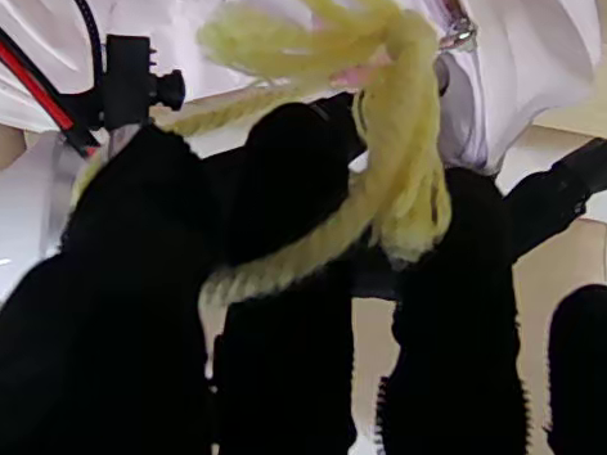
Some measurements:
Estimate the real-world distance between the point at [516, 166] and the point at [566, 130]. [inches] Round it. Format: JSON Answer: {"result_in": 2}
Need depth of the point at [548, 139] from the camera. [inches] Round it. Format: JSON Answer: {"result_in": 22}
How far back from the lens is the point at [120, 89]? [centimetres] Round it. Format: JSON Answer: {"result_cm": 27}
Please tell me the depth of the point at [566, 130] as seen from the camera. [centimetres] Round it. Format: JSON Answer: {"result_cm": 54}
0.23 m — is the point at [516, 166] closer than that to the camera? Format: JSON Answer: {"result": false}
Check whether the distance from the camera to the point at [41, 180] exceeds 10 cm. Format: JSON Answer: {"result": true}
